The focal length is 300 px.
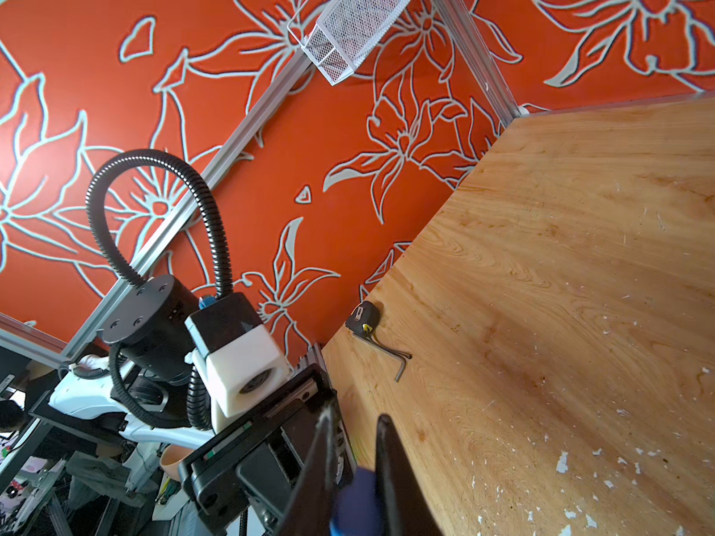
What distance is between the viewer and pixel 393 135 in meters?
0.69

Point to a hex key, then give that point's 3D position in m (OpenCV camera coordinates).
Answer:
(402,367), at (0.078, 0.163, 0.529)

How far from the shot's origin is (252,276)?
68.6 cm

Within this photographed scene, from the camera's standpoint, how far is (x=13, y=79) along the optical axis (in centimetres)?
46.8

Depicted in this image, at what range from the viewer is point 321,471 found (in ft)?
0.23

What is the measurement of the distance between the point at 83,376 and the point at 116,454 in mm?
131

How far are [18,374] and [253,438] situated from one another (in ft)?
2.82

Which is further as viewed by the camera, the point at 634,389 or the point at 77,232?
the point at 77,232

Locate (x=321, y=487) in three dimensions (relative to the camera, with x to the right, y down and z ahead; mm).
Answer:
(-8, 45, 67)

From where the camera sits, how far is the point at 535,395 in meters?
0.36

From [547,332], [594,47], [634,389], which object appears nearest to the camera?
[634,389]

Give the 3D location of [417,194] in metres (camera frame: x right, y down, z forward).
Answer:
(0.150, -0.175, 0.754)

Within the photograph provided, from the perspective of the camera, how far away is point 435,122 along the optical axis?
2.331 ft

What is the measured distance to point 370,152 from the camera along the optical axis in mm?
684

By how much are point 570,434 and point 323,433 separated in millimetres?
351

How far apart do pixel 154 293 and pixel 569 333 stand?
17.27 inches

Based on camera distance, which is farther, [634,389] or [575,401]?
[575,401]

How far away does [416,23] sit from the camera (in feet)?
2.07
